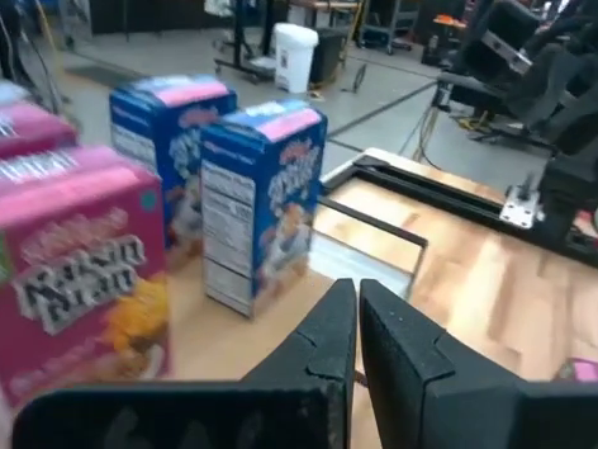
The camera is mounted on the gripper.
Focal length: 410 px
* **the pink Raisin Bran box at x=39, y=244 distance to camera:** 0.135 m
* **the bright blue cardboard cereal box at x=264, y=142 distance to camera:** 0.206 m
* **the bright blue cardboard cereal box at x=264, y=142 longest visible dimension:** 0.126 m
